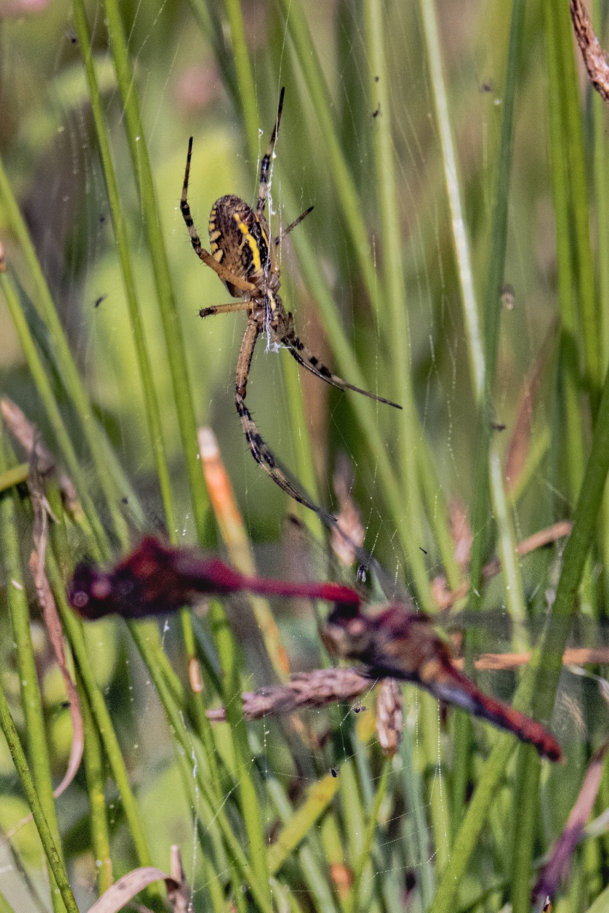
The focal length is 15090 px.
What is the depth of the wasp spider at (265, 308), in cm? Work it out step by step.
Edge pixels: (188, 151), (318, 509)
Real span ≈ 4.8 cm
Apparent span = √((318 - 188)² + (509 - 151)²) = 381 px
Distance from the camera = focal length · real span / apparent span = 15090 · 4.8 / 381 = 190.1 cm
